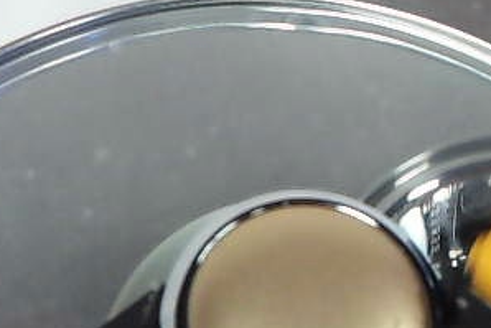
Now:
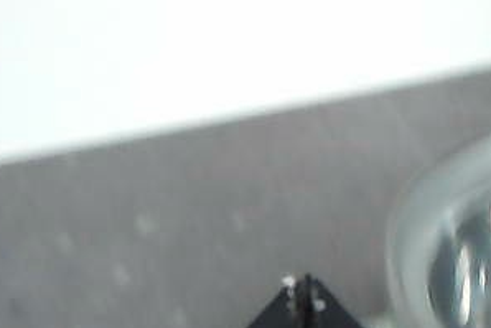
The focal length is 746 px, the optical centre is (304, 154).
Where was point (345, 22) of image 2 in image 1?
out of view
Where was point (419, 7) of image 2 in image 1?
out of view
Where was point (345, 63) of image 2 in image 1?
out of view
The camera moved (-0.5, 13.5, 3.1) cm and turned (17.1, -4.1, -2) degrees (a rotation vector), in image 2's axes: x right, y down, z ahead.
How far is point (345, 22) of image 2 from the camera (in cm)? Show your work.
Same point in image 1: out of view, so can't triangulate
Estimated depth ≈ 78.5 cm
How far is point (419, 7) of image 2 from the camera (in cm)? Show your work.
Same point in image 1: out of view, so can't triangulate
Estimated depth ≈ 79.5 cm
